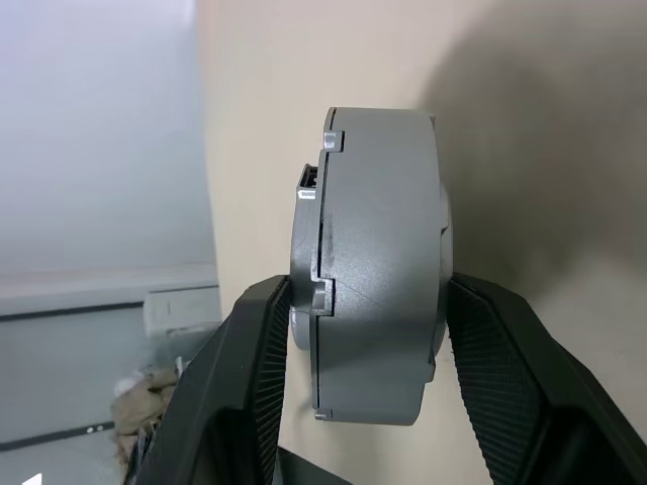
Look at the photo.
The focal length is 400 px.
From the camera, how far is the spot at pixel (401, 179)?
A) 14 centimeters
B) 23 centimeters
C) 9 centimeters
Answer:
C)
What's the depth to the spot at pixel (420, 389)?
A) 9 centimeters
B) 41 centimeters
C) 15 centimeters
D) 25 centimeters
Answer:
A)
Please give distance of the spot at pixel (637, 196) from the spot at pixel (401, 179). No need to be exact.
Answer:
6 centimeters
How far away does the spot at pixel (586, 49) sit from the point where this was shot?
A) 77 centimeters
B) 39 centimeters
C) 10 centimeters
D) 20 centimeters
Answer:
C)
Let me know the depth of the spot at pixel (635, 133).
A) 20 centimeters
B) 9 centimeters
Answer:
B)
How distant is the spot at pixel (635, 133) from the spot at pixel (300, 213)?
A) 5 centimeters
B) 8 centimeters
Answer:
B)
